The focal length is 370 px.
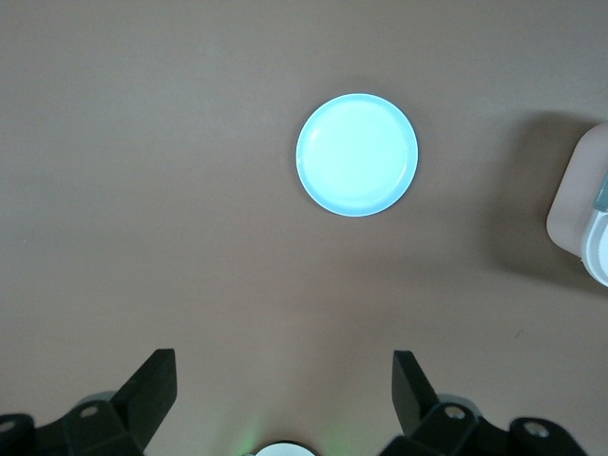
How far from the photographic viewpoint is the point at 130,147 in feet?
1.992

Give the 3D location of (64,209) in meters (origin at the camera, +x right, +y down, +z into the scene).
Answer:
(-0.425, -0.040, 0.639)

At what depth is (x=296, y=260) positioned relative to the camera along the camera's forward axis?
627 millimetres

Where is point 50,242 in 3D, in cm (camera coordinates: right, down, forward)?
(-45.9, 1.9, 65.4)

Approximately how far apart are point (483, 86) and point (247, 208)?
41.0cm

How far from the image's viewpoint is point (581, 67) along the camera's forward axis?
531mm

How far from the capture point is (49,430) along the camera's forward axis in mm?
104

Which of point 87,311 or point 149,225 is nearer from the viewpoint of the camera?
point 149,225

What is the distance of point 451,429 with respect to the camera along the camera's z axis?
0.320ft

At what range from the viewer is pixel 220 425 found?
2.330 ft

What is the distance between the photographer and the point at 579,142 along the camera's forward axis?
53.3 cm

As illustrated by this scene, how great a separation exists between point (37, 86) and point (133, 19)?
0.649ft

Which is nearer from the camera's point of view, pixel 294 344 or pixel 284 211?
pixel 284 211

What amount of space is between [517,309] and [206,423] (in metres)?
0.608

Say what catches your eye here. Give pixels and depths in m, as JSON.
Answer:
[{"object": "box", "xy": [579, 209], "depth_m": 0.481}]

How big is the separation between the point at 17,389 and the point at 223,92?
70.8 centimetres

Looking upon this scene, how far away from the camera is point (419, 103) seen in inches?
22.02

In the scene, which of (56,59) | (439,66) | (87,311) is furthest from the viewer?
(87,311)
